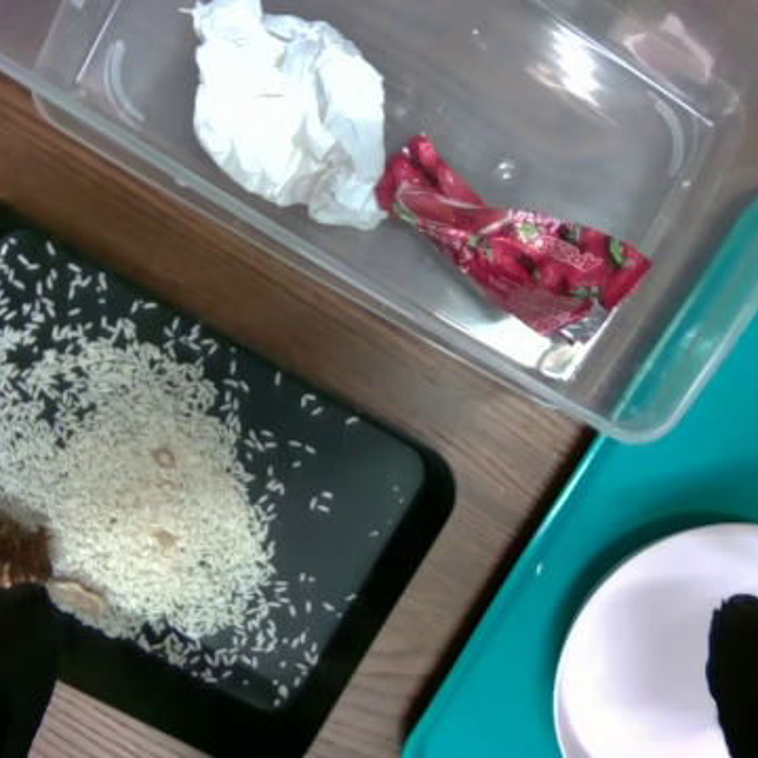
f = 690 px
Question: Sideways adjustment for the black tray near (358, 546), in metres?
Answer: About 0.016 metres left.

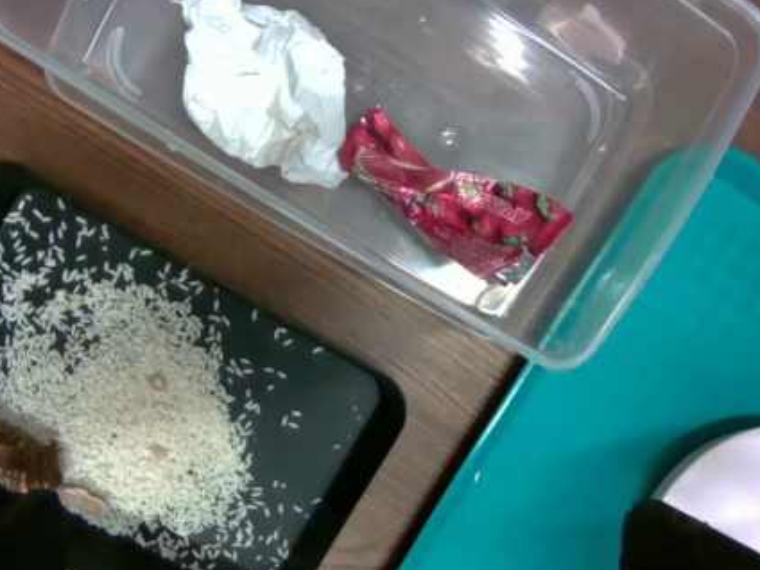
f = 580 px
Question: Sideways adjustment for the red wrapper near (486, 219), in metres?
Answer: About 0.073 metres right.

